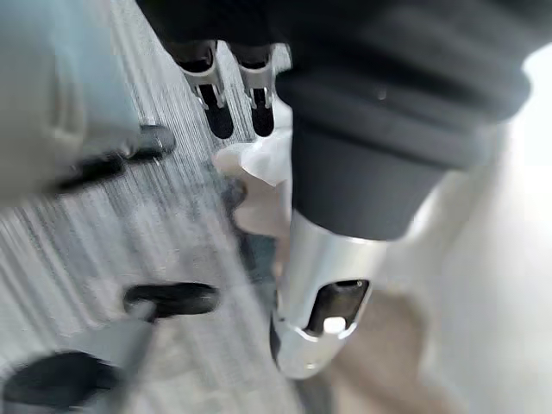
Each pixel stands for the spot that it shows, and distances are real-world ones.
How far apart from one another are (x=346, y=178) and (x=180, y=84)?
2.090 feet

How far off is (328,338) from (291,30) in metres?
0.086

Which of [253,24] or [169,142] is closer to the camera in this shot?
[253,24]

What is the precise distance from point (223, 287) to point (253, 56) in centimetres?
60.0

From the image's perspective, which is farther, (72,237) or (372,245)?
(72,237)

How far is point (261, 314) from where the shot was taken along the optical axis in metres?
0.691

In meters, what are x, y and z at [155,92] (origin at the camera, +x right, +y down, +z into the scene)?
(-0.276, -0.264, 0.565)

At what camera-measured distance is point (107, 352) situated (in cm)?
31.0

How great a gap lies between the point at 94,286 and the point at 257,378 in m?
0.468

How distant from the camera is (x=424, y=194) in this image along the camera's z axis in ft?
0.214

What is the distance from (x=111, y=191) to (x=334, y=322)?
627mm

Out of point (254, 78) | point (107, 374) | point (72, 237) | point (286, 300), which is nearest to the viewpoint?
point (286, 300)

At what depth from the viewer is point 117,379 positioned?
0.291m

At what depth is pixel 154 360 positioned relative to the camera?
629mm

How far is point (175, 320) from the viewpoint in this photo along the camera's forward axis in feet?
2.064

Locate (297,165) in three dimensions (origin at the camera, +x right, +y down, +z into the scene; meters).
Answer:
(0.004, -0.013, 0.067)

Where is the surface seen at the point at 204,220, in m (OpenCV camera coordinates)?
(-0.188, 0.013, 0.624)

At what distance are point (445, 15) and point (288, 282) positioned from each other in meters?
0.071

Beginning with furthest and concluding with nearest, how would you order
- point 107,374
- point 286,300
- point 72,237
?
point 72,237
point 107,374
point 286,300

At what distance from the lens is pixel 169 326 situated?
62.7 centimetres

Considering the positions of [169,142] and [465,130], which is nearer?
[465,130]

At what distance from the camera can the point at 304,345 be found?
0.291 ft

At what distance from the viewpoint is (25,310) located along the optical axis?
0.554m
